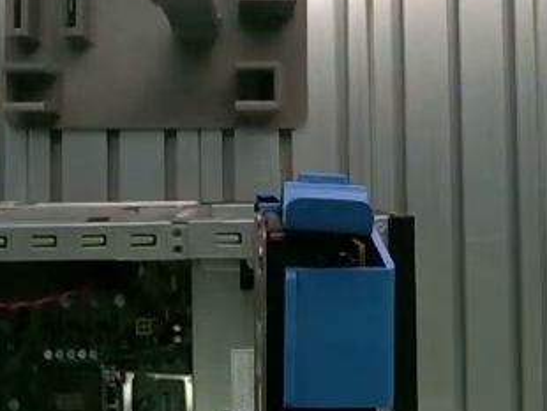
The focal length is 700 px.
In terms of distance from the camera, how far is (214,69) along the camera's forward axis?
1.549ft

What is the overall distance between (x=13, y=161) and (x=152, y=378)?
17.4cm

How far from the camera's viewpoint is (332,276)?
0.421ft

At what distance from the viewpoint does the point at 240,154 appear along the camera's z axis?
1.576 feet

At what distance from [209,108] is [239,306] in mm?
186

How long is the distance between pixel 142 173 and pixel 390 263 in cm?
36.4

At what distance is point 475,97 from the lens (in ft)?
1.588

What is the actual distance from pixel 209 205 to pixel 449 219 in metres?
0.168

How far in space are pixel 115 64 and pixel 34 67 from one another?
58mm

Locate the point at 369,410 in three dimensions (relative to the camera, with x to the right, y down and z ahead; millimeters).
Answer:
(18, 39, 136)

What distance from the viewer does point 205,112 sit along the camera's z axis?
47.4cm

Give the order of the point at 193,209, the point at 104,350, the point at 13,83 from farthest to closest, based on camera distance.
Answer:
the point at 104,350
the point at 13,83
the point at 193,209

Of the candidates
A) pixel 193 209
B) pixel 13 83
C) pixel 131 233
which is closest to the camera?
pixel 131 233

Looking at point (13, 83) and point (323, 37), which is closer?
point (13, 83)

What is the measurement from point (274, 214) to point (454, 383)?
1.275 ft

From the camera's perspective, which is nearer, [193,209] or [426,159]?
[193,209]

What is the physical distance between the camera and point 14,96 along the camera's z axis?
44.1cm

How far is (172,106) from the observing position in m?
0.473

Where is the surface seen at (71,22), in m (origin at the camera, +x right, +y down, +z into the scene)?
(-0.132, -0.120, 0.447)

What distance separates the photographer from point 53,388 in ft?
1.534

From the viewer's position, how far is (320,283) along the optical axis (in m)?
0.128

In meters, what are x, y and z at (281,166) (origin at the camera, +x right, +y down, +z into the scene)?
(0.005, -0.027, 0.483)

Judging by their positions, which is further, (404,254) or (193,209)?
(193,209)
